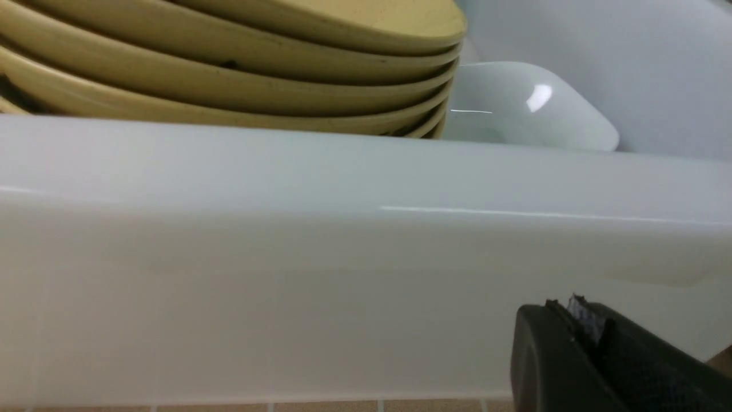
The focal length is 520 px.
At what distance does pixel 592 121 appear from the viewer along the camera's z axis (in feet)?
1.10

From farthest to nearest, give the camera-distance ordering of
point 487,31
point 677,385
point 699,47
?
1. point 487,31
2. point 699,47
3. point 677,385

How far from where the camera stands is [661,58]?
29.2cm

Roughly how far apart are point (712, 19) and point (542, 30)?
0.538 feet

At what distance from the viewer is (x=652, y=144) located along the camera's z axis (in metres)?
0.30

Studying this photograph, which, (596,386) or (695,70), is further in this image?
(695,70)

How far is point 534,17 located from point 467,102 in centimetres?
12.0

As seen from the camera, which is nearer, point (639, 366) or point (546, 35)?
point (639, 366)

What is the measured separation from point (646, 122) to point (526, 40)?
6.55 inches

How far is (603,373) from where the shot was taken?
95 mm

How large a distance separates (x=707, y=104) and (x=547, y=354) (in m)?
0.23

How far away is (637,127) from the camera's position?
31.0cm

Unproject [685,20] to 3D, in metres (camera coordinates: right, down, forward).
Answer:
(0.169, -0.102, 0.275)

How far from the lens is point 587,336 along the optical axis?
10.2 centimetres

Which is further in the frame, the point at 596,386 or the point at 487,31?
the point at 487,31

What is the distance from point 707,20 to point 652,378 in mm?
250

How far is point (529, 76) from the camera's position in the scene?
0.36 metres

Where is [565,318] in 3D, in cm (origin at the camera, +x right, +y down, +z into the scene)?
(4.1, 2.2, 10.7)

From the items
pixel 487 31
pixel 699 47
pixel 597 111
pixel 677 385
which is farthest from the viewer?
pixel 487 31

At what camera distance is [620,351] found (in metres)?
0.10

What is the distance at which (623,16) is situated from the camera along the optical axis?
32.2 cm

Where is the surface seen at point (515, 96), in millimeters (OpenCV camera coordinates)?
(103, -81, 361)

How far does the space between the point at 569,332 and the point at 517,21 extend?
413 millimetres
